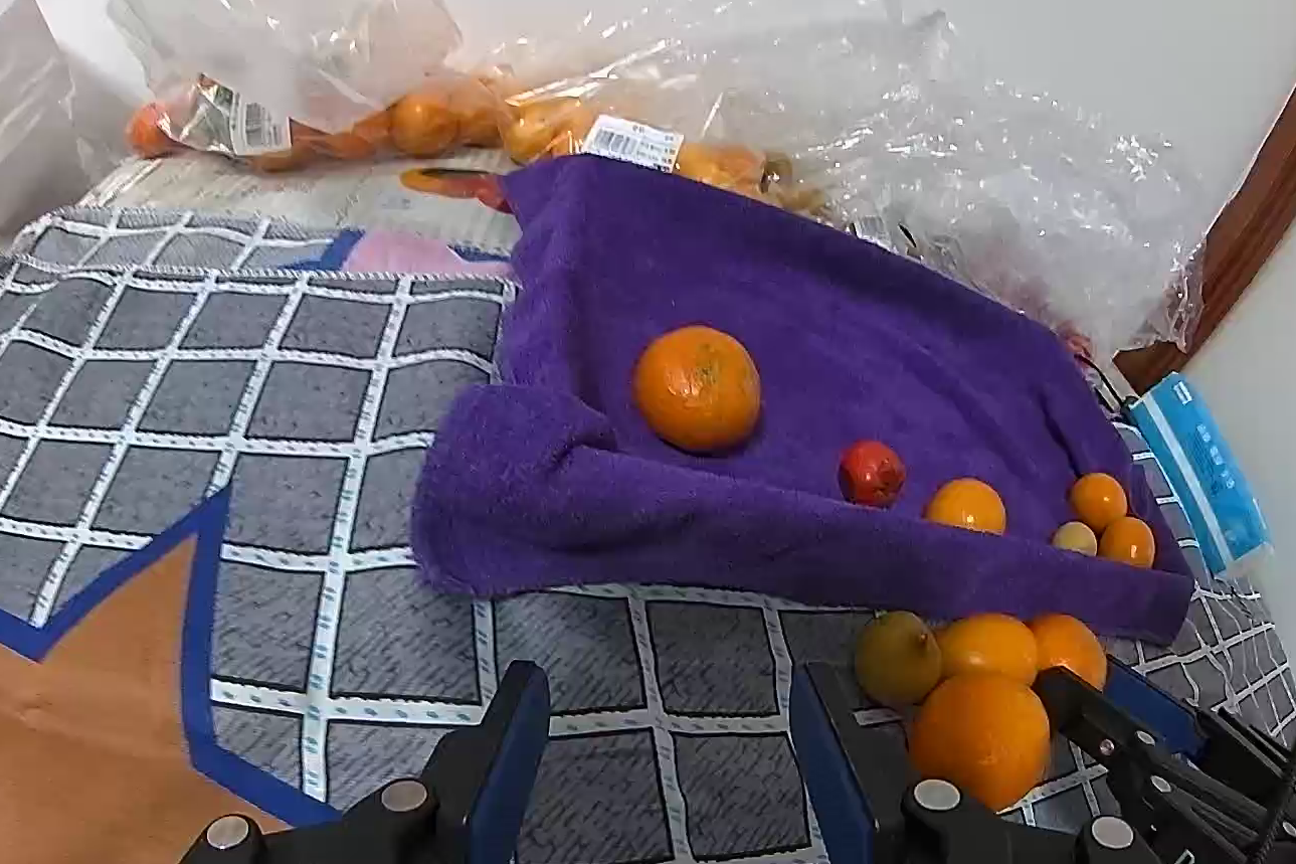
viewer distance to the large orange at pixel (699,390): 18.6 cm
viewer distance to the red fruit at pixel (872,472): 20.5 cm
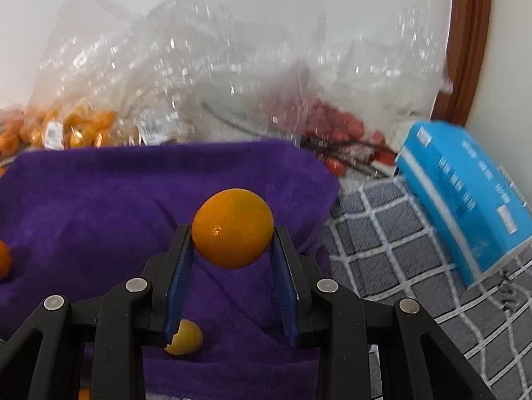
viewer distance to the orange at pixel (232,226): 10.2 cm
viewer distance to the towel at pixel (83,218): 23.8 cm
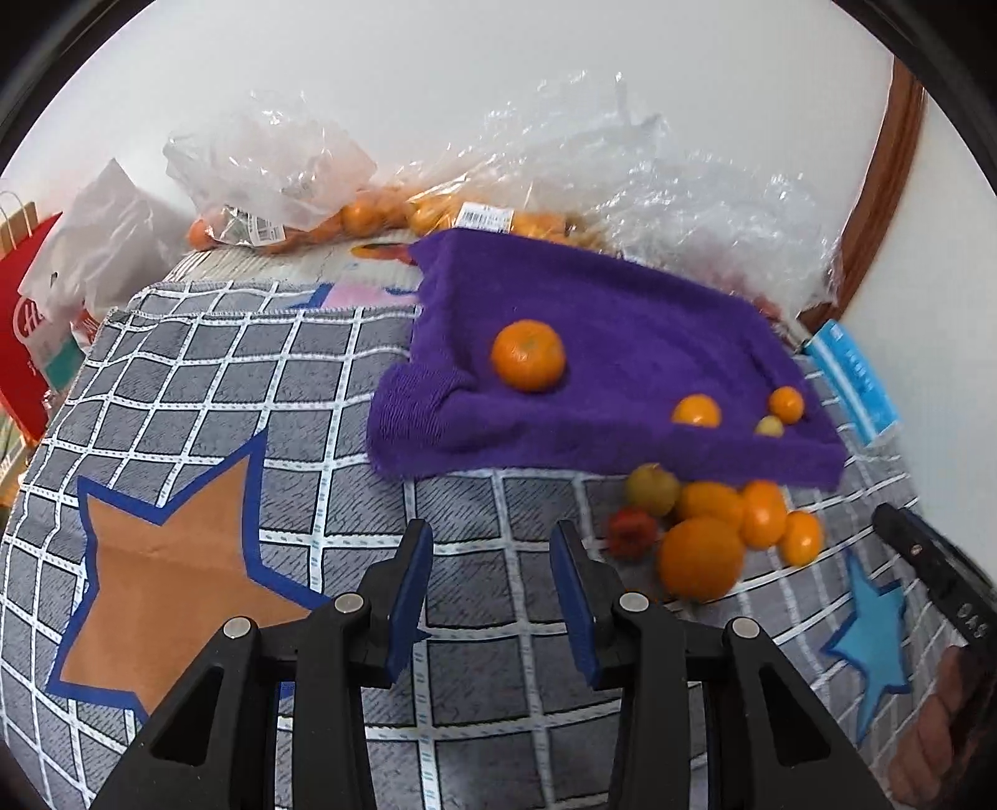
viewer distance to the small yellow fruit at pixel (652,488): 17.2 cm
viewer distance to the purple towel at pixel (648,338): 29.3 cm
